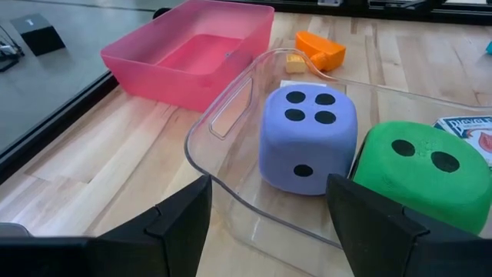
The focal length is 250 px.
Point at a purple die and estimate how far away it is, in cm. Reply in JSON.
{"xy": [308, 135], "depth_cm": 19.5}
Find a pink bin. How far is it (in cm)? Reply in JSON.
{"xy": [174, 61], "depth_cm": 46.3}
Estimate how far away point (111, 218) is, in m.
0.241
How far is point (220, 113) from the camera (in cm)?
20.1
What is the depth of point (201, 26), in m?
0.535
